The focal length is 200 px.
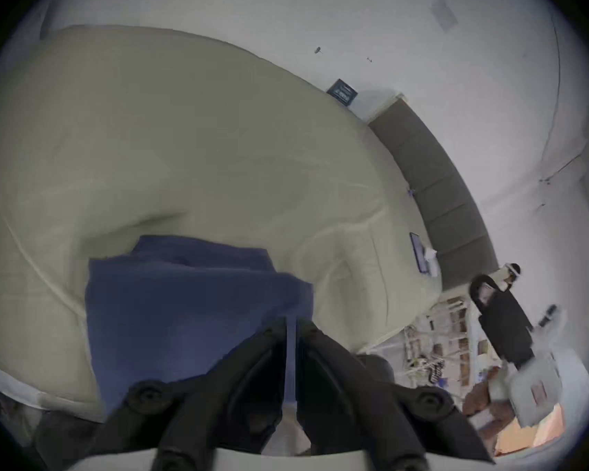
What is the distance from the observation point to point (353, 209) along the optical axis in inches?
17.87

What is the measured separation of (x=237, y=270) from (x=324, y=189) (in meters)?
0.28

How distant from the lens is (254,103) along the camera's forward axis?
403 mm

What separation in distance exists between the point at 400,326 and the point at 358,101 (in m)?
1.26

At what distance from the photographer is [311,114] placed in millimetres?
580

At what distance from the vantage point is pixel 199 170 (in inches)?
9.51

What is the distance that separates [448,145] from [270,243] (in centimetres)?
211.1

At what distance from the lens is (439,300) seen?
26.92 inches

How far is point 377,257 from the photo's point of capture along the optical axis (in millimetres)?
445

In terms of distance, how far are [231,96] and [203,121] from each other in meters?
0.15

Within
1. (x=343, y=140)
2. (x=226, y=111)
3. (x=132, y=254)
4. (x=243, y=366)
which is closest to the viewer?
(x=243, y=366)

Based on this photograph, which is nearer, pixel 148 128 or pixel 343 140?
pixel 148 128

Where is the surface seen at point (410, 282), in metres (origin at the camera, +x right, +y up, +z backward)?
(0.355, -0.144, -0.521)

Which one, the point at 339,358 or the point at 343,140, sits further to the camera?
the point at 343,140

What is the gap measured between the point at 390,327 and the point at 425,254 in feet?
1.43

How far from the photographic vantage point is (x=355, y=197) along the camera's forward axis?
0.48 meters

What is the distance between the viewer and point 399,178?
82.6cm

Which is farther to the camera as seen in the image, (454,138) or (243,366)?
(454,138)

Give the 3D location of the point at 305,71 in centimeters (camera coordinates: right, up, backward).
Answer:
(5.9, 89.1, -81.6)

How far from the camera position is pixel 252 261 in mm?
239

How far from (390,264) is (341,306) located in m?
0.24

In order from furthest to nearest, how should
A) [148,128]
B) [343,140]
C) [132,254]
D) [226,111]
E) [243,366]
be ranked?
[343,140] → [226,111] → [148,128] → [132,254] → [243,366]

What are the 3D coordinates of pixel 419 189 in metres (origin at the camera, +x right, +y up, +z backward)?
(0.607, 0.225, -0.815)
